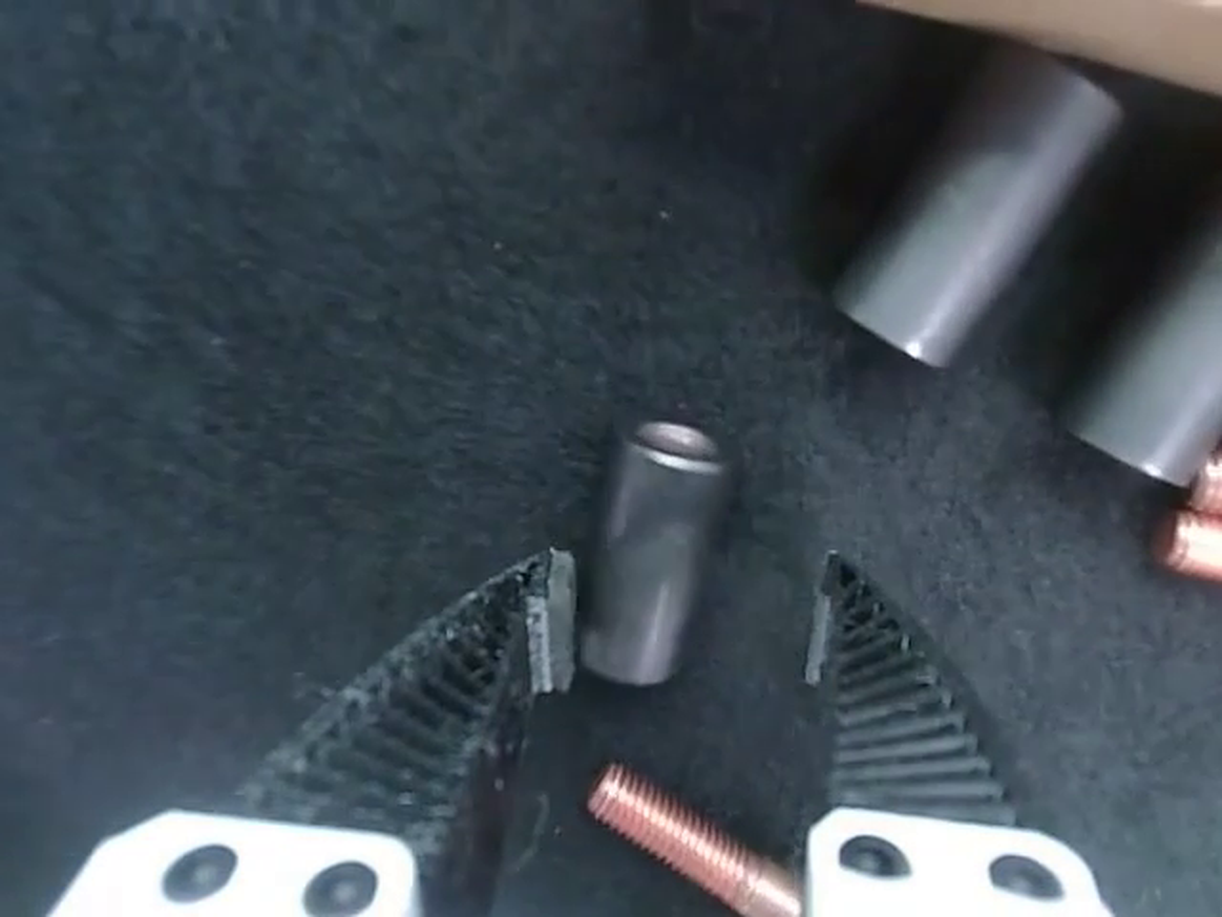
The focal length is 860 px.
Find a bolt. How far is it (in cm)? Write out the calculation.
Location: (625, 803)
Edges: (682, 874), (713, 826)
Size in the image = √((713 − 682)² + (874 − 826)²) = 57 px
Actual size ≈ 1.0 cm
Distance = focal length × actual size ÷ size in the image = 860 × 1.0 ÷ 57 = 15.1 cm
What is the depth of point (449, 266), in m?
0.143
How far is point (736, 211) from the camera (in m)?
0.133
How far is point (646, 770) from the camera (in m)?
0.165
